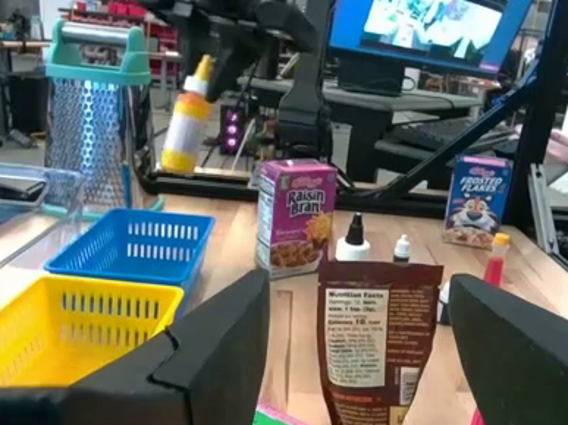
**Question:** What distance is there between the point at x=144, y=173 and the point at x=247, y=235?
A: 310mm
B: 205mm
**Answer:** B

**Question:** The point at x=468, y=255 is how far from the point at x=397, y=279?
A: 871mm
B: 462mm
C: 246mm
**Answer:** B

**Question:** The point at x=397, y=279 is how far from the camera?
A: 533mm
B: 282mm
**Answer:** B

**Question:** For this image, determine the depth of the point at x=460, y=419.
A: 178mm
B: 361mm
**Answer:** B

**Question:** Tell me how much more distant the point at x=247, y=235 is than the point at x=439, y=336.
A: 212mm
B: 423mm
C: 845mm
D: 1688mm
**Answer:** A

